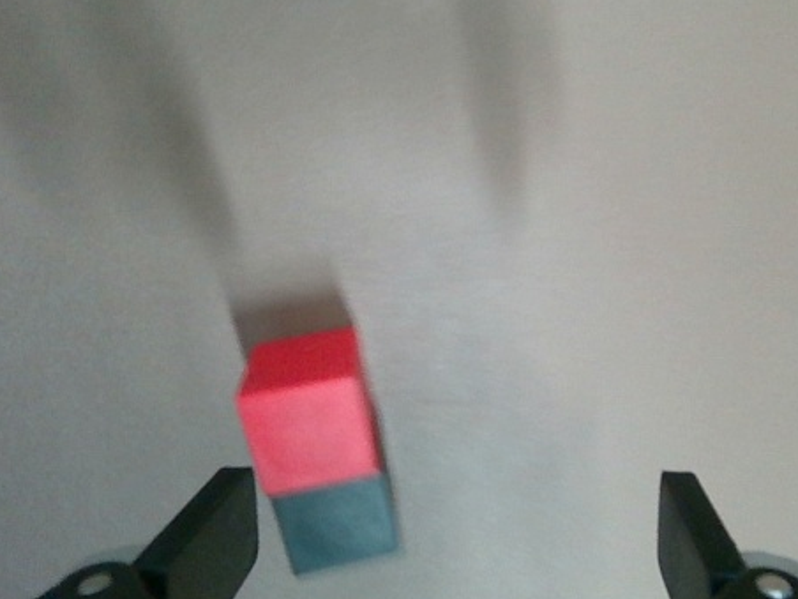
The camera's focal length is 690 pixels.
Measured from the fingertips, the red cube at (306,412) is 0.047 m away.
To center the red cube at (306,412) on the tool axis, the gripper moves 0.040 m to the left and 0.021 m up.
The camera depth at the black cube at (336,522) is 0.187 m.
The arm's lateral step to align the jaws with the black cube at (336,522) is 0.035 m to the left.
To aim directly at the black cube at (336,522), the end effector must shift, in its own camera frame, down.
